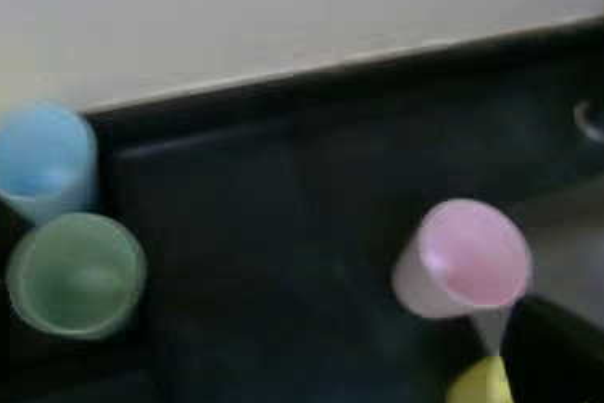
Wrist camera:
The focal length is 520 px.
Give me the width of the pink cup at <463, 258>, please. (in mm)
93 mm

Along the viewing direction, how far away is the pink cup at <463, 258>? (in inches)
15.3 in

